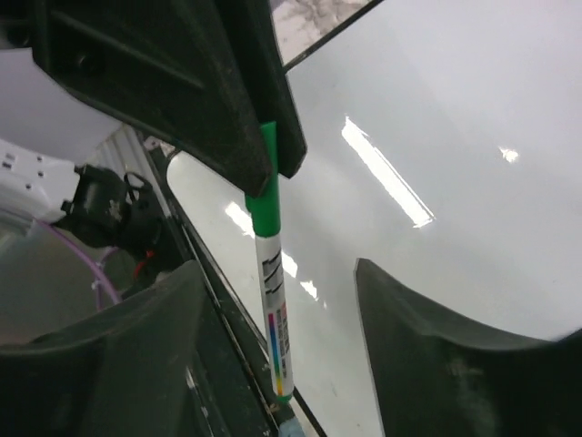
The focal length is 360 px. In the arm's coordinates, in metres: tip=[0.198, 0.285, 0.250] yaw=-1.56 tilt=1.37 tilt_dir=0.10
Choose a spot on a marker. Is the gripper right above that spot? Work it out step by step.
Marker: at (264, 208)
Where the gripper would land: (278, 267)
Error right in the picture ≈ 0.008 m (as if seen from straight overhead; perspective puts the point's pixel left of the landing spot)
Error up in the picture ≈ 0.012 m
Picture right, in the arm's axes = (cos(yaw), sin(yaw)) = (cos(-1.56), sin(-1.56)) = (0.011, -1.000)
Picture up, in the arm's axes = (-sin(yaw), cos(yaw)) = (1.000, 0.011)
Move = error right · picture right + error up · picture up = 0.008 · (0.011, -1.000) + 0.012 · (1.000, 0.011) = (0.012, -0.008) m
Target = tip + move = (0.198, 0.285) + (0.012, -0.008) = (0.210, 0.277) m
Distance to move = √(0.012² + (-0.008)²) = 0.014 m
Lined up (within 0.02 m)? 0.014 < 0.02, so yes
